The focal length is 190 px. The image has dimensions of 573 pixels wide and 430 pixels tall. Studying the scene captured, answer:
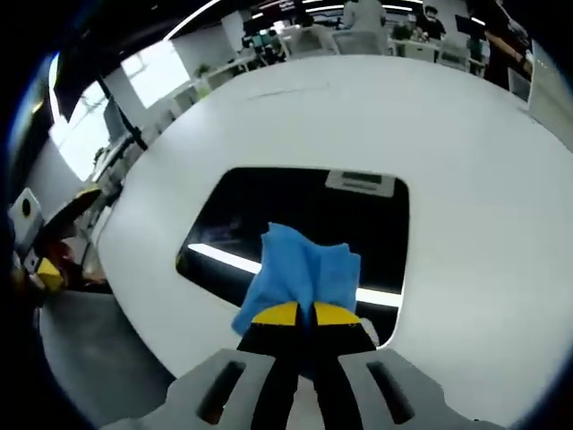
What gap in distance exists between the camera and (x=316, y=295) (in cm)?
10.8

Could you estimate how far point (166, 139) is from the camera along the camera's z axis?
0.50 meters

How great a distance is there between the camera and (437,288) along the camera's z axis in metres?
0.11

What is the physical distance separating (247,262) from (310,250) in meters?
0.06

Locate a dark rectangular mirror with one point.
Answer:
[269,206]

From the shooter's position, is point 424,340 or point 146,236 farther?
point 146,236

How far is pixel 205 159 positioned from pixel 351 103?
0.29m

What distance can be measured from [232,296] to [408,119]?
33.4 centimetres

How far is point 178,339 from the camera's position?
0.439 feet

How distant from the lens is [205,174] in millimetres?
270

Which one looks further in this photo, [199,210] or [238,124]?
[238,124]

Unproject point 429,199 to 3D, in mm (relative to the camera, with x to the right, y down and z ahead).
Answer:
(129, -20, 152)

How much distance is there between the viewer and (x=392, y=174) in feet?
0.59

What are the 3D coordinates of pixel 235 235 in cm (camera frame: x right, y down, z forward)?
(-6.1, 1.5, 18.0)

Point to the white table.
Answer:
[466,134]

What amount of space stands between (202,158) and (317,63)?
27.08 inches

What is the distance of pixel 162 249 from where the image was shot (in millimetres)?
206

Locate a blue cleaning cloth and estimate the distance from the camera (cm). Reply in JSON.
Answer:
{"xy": [303, 272], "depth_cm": 11.7}

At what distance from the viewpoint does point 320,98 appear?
0.33 m

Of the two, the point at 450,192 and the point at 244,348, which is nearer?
the point at 244,348
